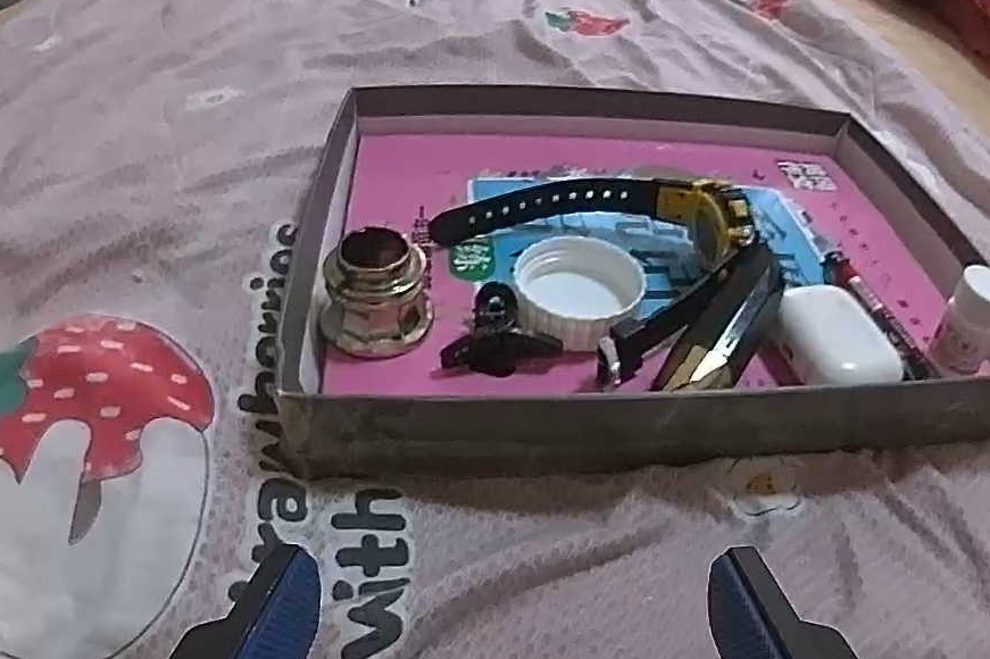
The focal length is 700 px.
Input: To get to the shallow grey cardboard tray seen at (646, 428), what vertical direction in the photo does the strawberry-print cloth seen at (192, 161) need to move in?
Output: Down
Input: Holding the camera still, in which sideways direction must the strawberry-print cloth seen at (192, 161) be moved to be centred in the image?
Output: Right
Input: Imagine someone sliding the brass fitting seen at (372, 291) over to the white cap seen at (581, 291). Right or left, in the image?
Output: Right
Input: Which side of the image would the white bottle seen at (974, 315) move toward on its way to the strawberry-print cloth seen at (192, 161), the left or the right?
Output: Left
